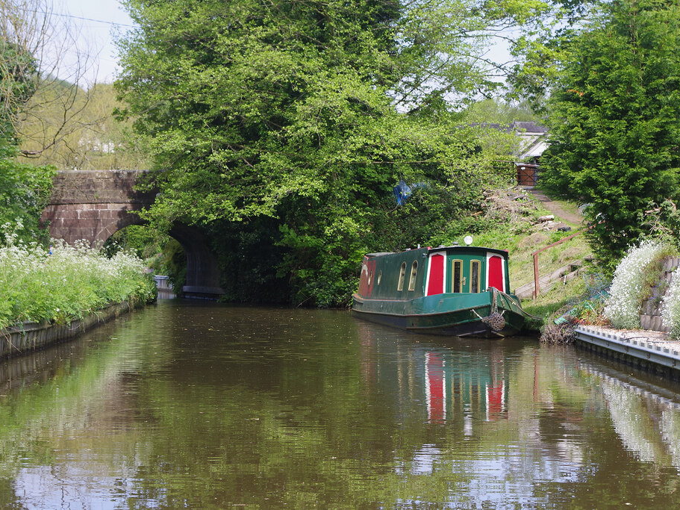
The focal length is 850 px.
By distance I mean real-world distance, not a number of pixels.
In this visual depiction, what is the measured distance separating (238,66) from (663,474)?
21710 millimetres

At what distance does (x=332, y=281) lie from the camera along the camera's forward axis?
28.0 metres

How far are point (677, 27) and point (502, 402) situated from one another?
33.1 feet

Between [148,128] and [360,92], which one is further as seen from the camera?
[148,128]

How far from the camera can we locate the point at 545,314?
682 inches

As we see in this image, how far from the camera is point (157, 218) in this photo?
27.1 m

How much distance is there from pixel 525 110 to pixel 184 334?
64791 mm

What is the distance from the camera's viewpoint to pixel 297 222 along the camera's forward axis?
93.4 feet

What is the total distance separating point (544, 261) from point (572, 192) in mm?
7218

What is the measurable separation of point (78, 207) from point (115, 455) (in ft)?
83.8

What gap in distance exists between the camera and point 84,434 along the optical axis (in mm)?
6943

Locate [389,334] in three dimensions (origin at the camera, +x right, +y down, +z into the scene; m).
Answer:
(1.03, 1.66, 17.67)

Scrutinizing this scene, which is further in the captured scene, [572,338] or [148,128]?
[148,128]

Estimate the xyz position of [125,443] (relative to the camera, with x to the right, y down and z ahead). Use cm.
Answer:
(-167, 147, 658)

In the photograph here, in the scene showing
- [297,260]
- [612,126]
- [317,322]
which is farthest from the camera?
[297,260]

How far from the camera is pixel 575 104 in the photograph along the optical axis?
16.2 m

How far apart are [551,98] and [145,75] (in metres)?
15.8

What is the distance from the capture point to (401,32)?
2727cm

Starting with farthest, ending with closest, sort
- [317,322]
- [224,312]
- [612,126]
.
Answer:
1. [224,312]
2. [317,322]
3. [612,126]

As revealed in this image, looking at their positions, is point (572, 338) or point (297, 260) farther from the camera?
point (297, 260)

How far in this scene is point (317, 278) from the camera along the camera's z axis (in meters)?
28.6

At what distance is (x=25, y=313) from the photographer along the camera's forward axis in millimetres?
11859

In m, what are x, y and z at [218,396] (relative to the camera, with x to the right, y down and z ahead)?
(-1.30, 1.50, 9.02)
